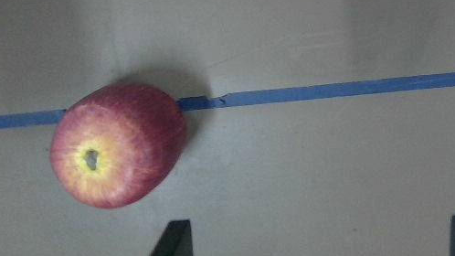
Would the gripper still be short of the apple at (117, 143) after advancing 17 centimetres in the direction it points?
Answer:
Nope
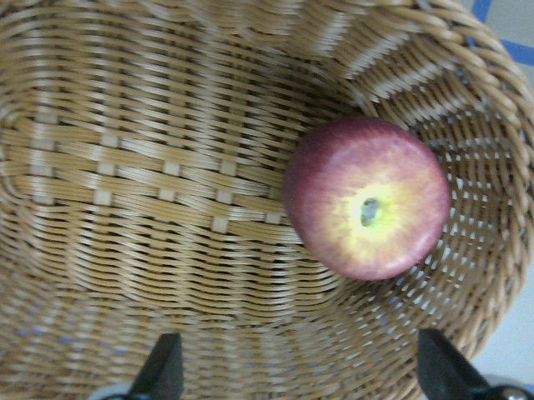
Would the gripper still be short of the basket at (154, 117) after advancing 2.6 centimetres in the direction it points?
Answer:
Yep
